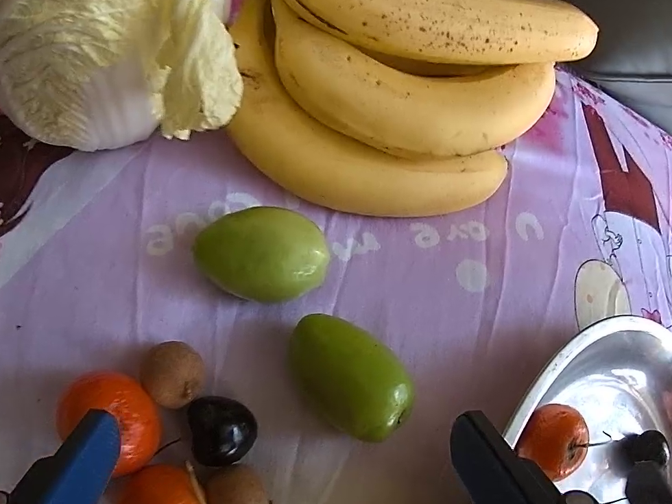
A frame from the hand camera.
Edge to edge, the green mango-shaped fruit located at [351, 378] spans 1.4 inches.
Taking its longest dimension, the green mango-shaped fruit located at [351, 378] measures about 2.1 inches.
